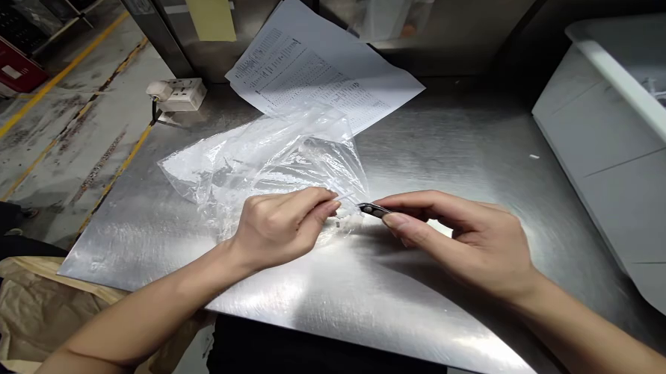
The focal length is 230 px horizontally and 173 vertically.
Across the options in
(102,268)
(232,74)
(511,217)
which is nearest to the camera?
(511,217)

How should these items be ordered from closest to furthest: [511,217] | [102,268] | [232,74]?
[511,217], [102,268], [232,74]

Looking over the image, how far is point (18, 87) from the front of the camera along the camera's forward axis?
1337 millimetres

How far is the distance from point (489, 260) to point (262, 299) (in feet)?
0.753

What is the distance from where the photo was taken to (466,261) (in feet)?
0.687

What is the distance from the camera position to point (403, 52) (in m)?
0.417

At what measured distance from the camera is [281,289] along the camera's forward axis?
0.280m

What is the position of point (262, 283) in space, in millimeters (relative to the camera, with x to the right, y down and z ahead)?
(-87, 159, 281)

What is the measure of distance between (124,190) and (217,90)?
0.338 metres

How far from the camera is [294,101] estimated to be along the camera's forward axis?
0.423m

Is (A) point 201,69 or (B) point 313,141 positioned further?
(A) point 201,69

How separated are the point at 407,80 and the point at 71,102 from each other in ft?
8.898

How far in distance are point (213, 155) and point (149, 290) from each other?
268 mm

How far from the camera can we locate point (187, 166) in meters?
0.350

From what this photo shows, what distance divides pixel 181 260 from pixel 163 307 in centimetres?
9.1

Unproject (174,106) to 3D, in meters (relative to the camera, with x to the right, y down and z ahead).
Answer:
(-0.319, -0.222, 0.400)

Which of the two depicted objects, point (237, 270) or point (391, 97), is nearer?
point (237, 270)

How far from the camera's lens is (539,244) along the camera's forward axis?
34.1cm

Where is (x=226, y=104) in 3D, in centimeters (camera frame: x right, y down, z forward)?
(-21.7, -23.0, 43.8)

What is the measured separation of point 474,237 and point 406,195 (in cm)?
6.1

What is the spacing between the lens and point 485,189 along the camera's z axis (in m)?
0.373

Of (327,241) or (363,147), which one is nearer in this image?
(327,241)

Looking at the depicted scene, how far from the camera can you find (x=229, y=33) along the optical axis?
339 millimetres
